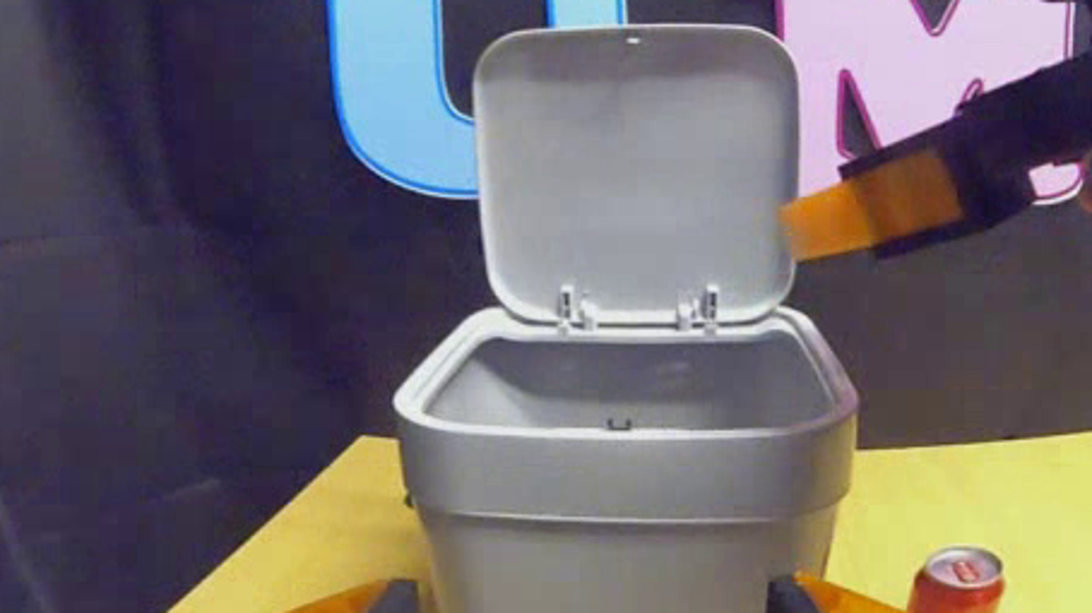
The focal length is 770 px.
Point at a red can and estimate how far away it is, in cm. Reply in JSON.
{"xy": [956, 585], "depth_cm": 42.3}
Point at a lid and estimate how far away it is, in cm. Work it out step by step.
Pixel: (636, 116)
Endpoints: (477, 175), (797, 175)
Size in the image = 797 - 477 = 320 px
True size ≈ 19.8 cm
Distance from the camera = focal length · true size / size in the image = 770 · 19.8 / 320 = 47.6 cm
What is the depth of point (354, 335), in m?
0.794
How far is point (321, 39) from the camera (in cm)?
68.1
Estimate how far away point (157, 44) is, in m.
0.682
